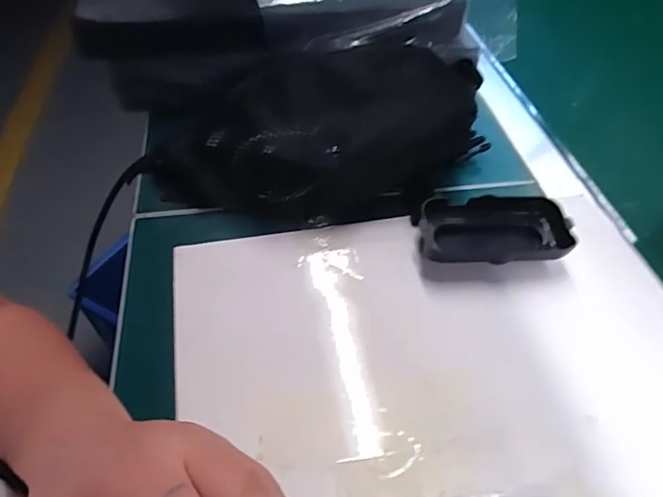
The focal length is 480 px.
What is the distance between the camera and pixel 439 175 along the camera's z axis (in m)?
0.409

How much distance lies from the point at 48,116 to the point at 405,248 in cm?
41.8

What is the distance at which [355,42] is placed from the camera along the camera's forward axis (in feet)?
1.463

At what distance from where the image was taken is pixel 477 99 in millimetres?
458

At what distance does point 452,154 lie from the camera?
41.9cm

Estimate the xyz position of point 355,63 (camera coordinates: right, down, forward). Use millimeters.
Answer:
(19, -153, 391)

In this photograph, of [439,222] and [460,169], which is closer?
[439,222]

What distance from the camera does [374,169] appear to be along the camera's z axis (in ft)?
1.263

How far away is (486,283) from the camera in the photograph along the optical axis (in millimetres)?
354

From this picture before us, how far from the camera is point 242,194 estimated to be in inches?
14.99

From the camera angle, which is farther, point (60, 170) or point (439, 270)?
point (60, 170)

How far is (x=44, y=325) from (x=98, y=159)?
0.893 ft

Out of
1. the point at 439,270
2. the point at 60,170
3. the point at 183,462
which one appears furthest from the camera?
the point at 60,170

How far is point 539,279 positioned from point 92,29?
413 mm

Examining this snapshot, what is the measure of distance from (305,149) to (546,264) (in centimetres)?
20.2

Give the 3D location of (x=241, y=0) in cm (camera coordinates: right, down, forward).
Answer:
(-8.0, -22.1, 42.3)

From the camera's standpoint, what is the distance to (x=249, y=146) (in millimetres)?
364

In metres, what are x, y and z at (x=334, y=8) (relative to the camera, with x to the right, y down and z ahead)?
(0.003, -0.215, 0.425)

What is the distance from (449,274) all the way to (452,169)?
112mm

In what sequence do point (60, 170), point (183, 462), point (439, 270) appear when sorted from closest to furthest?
point (183, 462) < point (439, 270) < point (60, 170)

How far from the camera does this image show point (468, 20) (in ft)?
1.523

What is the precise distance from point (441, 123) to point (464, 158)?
2.04 inches

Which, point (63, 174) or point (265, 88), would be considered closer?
point (265, 88)
